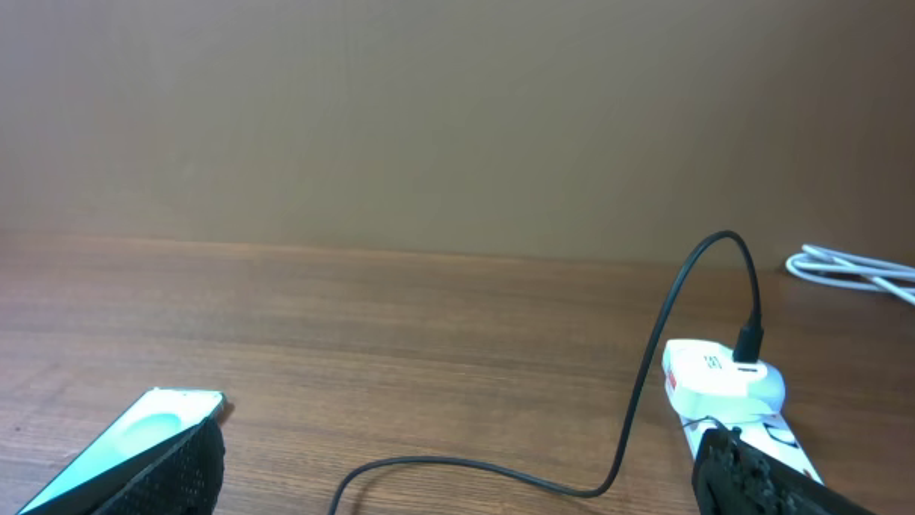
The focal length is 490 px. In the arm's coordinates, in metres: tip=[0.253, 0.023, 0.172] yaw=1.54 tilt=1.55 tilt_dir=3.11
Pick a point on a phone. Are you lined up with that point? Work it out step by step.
Phone: at (168, 410)
Going straight down, the gripper lands: below the image
Gap right in the image ≈ -0.220 m
Gap up in the image ≈ 0.213 m
Image right, in the arm's axes = (cos(yaw), sin(yaw)) = (cos(1.54), sin(1.54)) = (0.031, 1.000)
Image up, in the arm's axes = (-sin(yaw), cos(yaw)) = (-1.000, 0.031)
Move = gap right × image right + gap up × image up = -0.220 × (0.031, 1.000) + 0.213 × (-1.000, 0.031) = (-0.220, -0.213) m
Goal = tip + move = (0.253, 0.023) + (-0.220, -0.213) = (0.033, -0.190) m
Length of the move = √((-0.220)² + (-0.213)²) = 0.306 m
Lined up (within 0.02 m)? 0.306 ≥ 0.02, so no
